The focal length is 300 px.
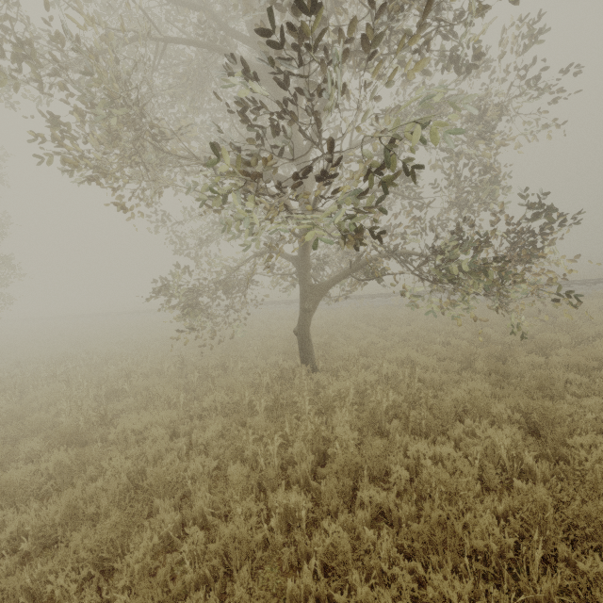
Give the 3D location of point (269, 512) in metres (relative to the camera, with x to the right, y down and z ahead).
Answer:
(-0.44, 2.92, 4.18)

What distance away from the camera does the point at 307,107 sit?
342cm

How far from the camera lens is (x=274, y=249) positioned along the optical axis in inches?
229

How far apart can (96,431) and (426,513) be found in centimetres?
668

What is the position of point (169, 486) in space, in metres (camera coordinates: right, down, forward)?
(-2.13, 2.98, 4.85)

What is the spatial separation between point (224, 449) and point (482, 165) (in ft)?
33.2

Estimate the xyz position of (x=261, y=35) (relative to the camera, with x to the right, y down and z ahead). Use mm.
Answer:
(-365, -2428, 2750)

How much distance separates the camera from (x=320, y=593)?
295 cm

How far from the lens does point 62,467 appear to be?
534 centimetres

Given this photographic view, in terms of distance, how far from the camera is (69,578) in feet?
11.0

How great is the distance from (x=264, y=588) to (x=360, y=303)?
18.7 meters

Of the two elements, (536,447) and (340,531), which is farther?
(536,447)

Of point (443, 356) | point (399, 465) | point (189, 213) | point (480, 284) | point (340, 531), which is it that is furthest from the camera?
point (189, 213)

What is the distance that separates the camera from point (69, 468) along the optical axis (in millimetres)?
5285

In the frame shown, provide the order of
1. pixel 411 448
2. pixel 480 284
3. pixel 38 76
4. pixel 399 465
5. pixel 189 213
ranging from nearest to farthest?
pixel 399 465 < pixel 411 448 < pixel 38 76 < pixel 480 284 < pixel 189 213

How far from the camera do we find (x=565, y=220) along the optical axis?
6.98 meters

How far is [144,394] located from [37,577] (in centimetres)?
444

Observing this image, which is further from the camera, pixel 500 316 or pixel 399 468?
pixel 500 316

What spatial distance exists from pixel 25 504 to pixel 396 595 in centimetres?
568

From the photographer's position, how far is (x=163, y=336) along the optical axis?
56.9 ft

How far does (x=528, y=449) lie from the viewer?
4633 mm
